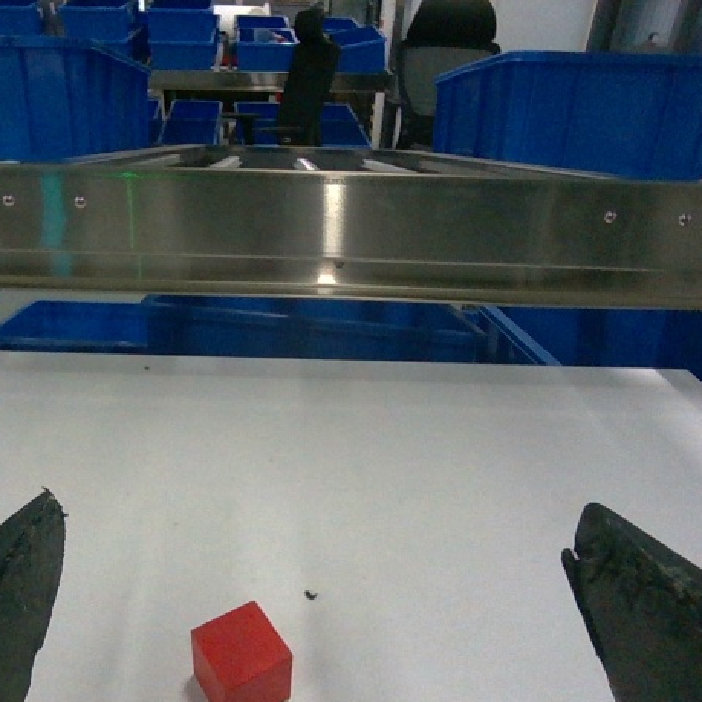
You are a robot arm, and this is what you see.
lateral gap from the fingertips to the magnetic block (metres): left 0.021
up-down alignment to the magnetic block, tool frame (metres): down 0.173
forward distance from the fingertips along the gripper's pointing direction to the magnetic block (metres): 0.094
